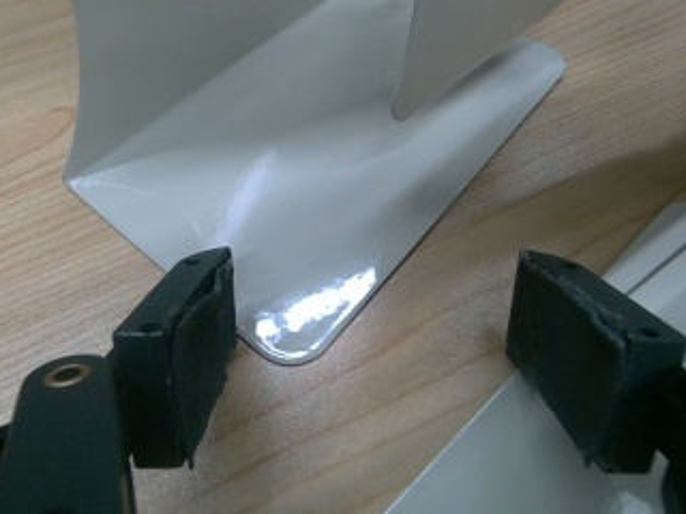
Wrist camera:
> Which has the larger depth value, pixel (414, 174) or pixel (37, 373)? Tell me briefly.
Pixel (414, 174), by depth.
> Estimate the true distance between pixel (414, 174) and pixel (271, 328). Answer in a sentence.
It's about 2.3 in.
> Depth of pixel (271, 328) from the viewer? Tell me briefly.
4.2 in from the camera.
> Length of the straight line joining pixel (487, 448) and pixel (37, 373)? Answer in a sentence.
I'd say 3.2 in.
